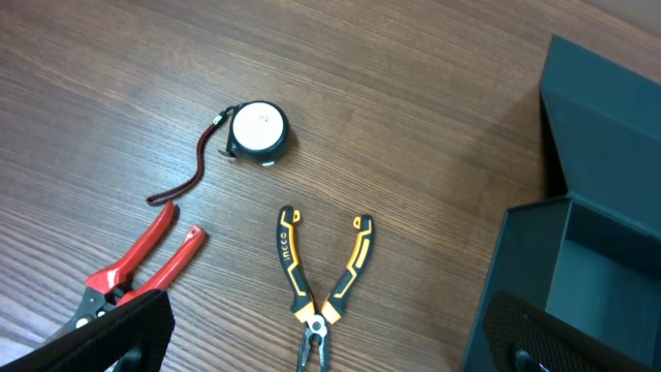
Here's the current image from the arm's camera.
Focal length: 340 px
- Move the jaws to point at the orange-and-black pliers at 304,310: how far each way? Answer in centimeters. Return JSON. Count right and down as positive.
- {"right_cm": -2.3, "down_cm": 15.2}
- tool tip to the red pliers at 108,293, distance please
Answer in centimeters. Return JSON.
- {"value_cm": 26.5}
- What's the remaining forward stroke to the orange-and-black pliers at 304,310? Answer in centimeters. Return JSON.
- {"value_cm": 14.3}
